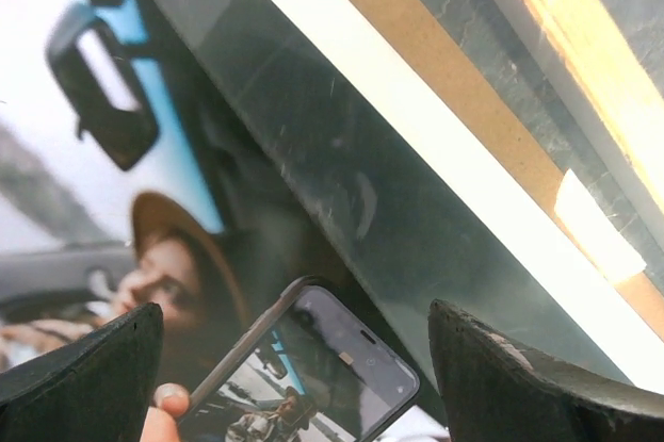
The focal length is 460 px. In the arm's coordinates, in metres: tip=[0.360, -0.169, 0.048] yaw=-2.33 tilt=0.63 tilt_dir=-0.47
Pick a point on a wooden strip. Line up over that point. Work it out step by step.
Wooden strip: pixel (422, 49)
Where the gripper would land: (310, 279)
Gap right in the picture ≈ 0.037 m
Gap up in the picture ≈ 0.082 m
Picture right, in the arm's axes = (cos(yaw), sin(yaw)) = (cos(-2.33), sin(-2.33)) = (-0.688, -0.725)
Picture up, in the arm's axes = (-sin(yaw), cos(yaw)) = (0.725, -0.688)
Move = gap right × picture right + gap up × picture up = 0.037 × (-0.688, -0.725) + 0.082 × (0.725, -0.688) = (0.034, -0.083) m
New position = tip + move = (0.360, -0.169) + (0.034, -0.083) = (0.394, -0.252) m
Length of the move = √(0.034² + (-0.083)²) = 0.090 m
Lined up before moving (within 0.02 m)? 0.090 ≥ 0.02, so no
